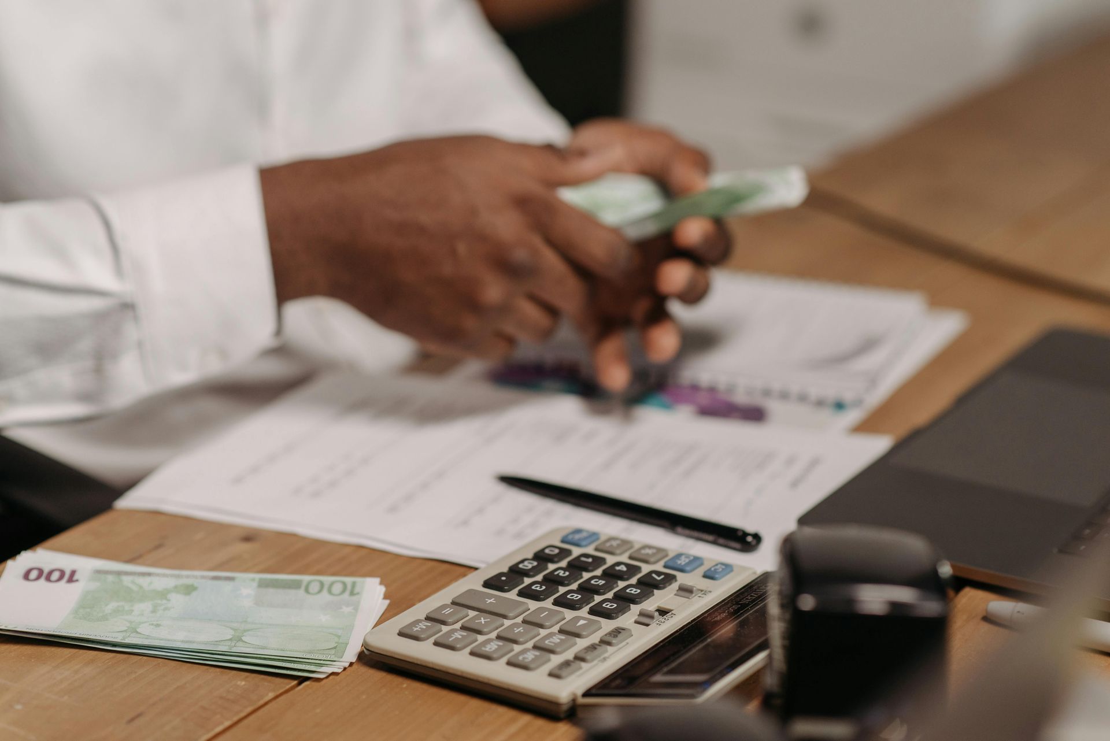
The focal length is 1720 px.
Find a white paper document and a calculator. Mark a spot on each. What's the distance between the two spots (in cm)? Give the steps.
White paper document: at (472, 440), depth ~ 82.5 cm
Calculator: at (586, 625), depth ~ 62.7 cm
Difference in the image plane ~ 7.8 cm
Depth difference = 82.5 - 62.7 = 19.8 cm
Straight-line distance = sqrt(difference in the image plane**2 + depth difference**2) = sqrt(7.8**2 + 19.8**2) = 21.3 cm
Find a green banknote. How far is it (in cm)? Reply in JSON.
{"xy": [666, 212], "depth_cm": 90.4}
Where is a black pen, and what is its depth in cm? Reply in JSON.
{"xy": [642, 514], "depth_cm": 73.3}
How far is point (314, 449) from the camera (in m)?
0.818
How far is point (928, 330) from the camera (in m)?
0.946
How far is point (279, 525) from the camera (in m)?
0.743
